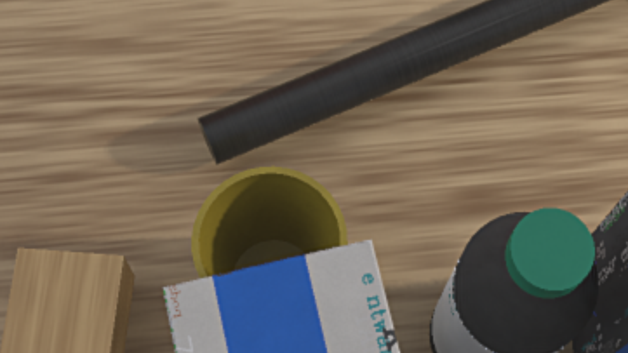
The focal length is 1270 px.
**Question:** Is the point at 573,322 out past 78 cm from the camera? Write 1 for yes and 0 for no.
**Answer:** 0

**Question:** Please give distance of the block seen at 66,320 from the point at 602,232. (Unit: cm) Tell me briefly.
**Answer:** Estimated: 23.6 cm.

**Question:** How long would a straight line from the point at 573,322 to the point at 477,333 be (cm)? Tell me briefly.
**Answer:** Around 3.8 cm, point to point.

**Question:** At what distance from the camera does the block seen at 66,320 appear (cm)? Tell me briefly.
**Answer:** 56.8 cm, roughly.

